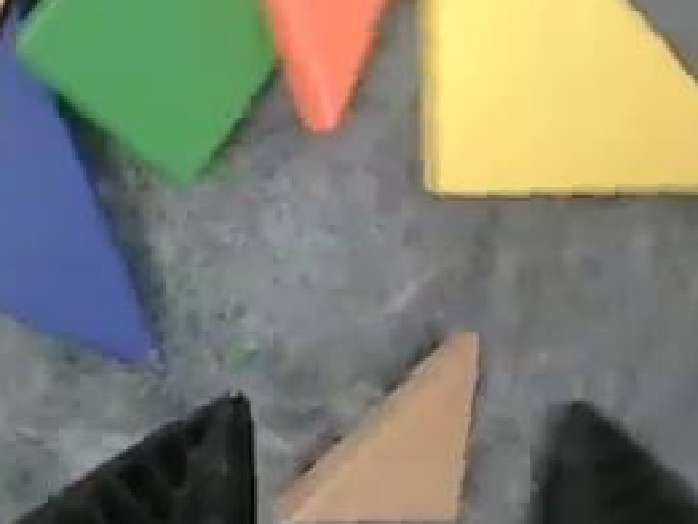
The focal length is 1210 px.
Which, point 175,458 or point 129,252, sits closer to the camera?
point 175,458

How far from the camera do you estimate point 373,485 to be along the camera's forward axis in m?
0.226

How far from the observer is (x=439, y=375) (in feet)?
0.745

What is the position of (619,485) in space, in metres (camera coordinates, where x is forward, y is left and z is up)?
(0.115, -0.025, -0.021)

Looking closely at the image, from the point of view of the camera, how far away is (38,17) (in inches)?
7.55

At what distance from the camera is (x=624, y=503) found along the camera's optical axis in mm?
113

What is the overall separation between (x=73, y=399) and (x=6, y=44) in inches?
2.46

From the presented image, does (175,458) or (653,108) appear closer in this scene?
(175,458)

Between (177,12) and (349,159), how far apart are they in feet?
0.140

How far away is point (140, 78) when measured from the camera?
0.649 ft

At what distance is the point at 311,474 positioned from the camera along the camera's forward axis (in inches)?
8.87

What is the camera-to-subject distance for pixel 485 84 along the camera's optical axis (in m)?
0.219

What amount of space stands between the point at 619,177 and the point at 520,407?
0.157 ft

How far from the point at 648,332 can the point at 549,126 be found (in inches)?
1.90

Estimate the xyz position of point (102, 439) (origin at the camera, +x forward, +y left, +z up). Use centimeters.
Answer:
(21.4, 4.4, -3.1)

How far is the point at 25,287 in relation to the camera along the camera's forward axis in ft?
0.659

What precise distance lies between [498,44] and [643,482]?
0.119 meters

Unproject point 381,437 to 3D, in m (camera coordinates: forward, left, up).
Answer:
(0.225, -0.006, -0.032)

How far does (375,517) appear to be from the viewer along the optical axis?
22.7cm

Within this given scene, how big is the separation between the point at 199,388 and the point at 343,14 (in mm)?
71
